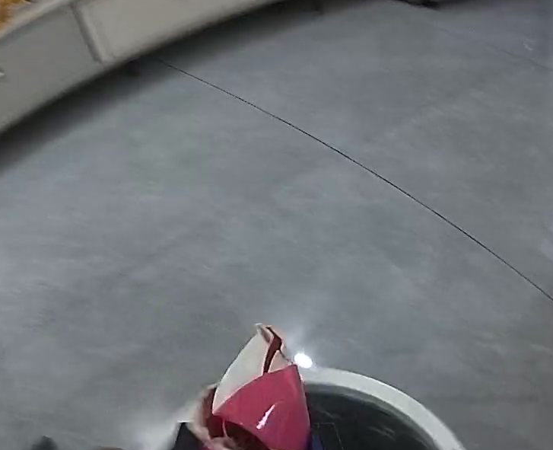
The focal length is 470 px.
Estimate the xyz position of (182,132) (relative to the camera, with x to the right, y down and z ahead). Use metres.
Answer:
(-0.245, -0.252, 1.217)

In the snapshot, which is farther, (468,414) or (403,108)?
(403,108)

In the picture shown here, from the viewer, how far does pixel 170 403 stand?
2.045 feet

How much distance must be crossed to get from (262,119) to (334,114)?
18.1 cm

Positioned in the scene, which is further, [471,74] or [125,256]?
[471,74]

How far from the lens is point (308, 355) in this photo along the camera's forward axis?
64.9 cm

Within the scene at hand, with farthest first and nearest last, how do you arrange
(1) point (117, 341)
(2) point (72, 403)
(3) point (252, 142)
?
(3) point (252, 142), (1) point (117, 341), (2) point (72, 403)

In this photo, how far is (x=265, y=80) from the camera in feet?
4.455

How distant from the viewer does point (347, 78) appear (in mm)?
1286

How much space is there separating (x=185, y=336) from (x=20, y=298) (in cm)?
41.9

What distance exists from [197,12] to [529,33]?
1.195m

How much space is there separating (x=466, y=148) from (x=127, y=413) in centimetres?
84.7

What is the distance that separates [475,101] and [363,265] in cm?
64.2

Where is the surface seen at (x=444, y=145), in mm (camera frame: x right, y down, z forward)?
(365, -184, 975)

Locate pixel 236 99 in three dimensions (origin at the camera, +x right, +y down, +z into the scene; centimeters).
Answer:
(-10.8, -36.0, 129.8)

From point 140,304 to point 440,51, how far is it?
119.0 cm

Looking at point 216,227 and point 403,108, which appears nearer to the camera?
point 216,227

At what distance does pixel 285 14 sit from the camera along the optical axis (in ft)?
6.033

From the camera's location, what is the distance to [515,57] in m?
1.300

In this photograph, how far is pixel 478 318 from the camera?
64.3 centimetres

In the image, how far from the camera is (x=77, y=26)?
52.38 inches

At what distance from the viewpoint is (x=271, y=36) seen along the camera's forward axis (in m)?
1.662

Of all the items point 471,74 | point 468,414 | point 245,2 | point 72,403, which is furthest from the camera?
point 245,2
